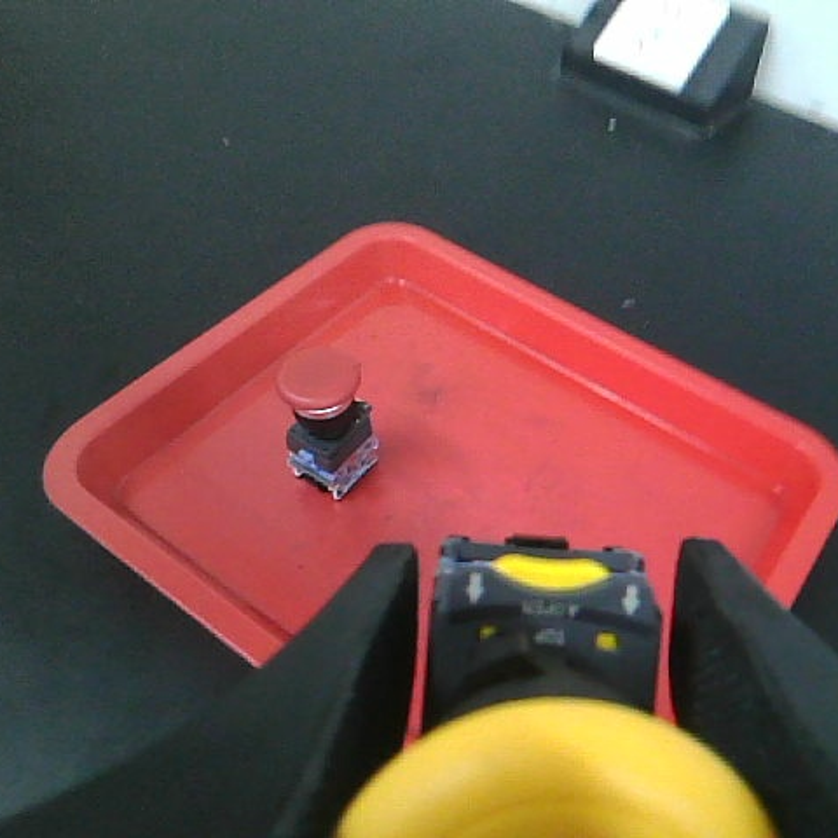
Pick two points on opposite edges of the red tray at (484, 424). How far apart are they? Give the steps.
Real span: about 35.3 cm
Endpoints: (46, 474), (745, 395)
Apparent span = sqrt((745 - 46)^2 + (474 - 395)^2) = 703 px
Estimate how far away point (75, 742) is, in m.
0.36
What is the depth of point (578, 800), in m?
0.08
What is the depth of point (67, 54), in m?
0.71
